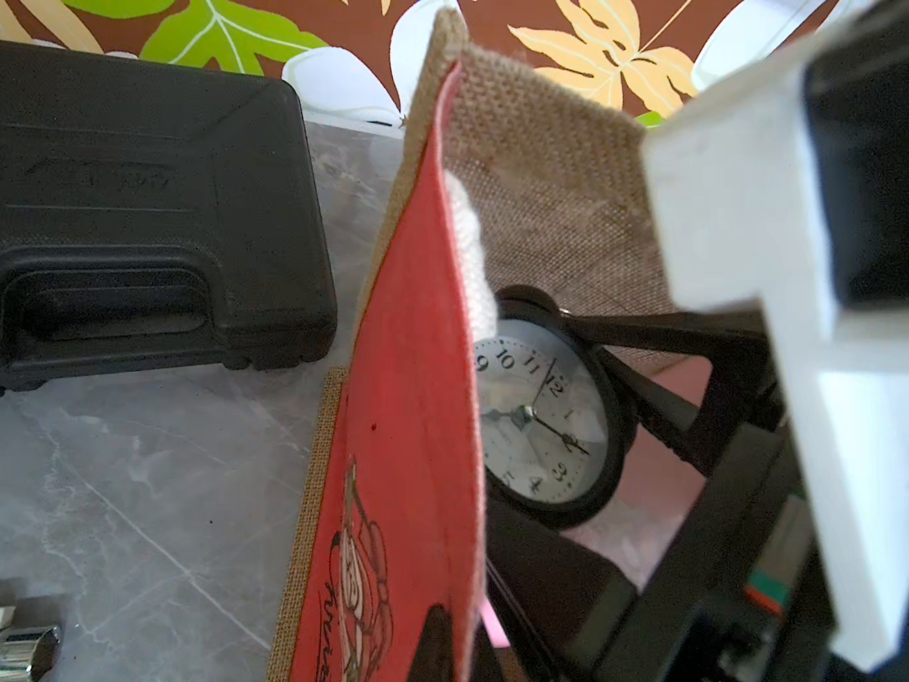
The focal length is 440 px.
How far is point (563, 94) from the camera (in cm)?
10.7
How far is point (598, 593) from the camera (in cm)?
8.8
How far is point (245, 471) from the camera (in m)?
0.280
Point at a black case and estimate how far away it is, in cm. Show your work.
Position in the image: (73, 207)
Endpoints: (82, 54), (82, 374)
Apparent span = 374 − 54 = 320 px
True span ≈ 18.4 cm
Distance = focal length × true span ÷ apparent span = 440 × 18.4 ÷ 320 = 25.3 cm
